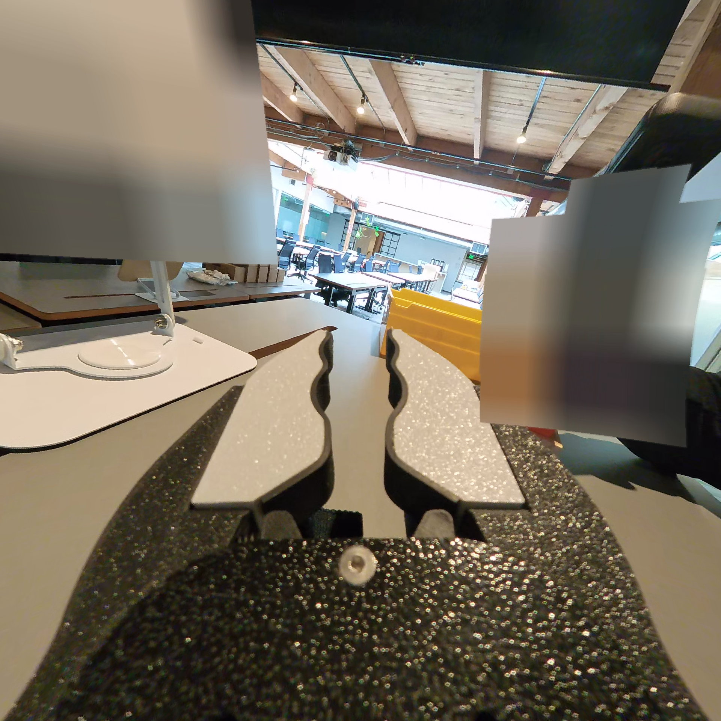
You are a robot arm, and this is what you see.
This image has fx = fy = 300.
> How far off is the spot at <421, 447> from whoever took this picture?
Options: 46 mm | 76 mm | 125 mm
76 mm
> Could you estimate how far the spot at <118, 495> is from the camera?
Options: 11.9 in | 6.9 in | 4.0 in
6.9 in
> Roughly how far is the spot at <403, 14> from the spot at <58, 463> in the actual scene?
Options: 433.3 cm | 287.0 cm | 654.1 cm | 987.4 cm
287.0 cm
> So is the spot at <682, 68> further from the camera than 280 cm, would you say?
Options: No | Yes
No
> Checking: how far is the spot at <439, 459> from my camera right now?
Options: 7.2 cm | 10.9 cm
7.2 cm
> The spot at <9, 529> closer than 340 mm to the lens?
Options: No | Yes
Yes
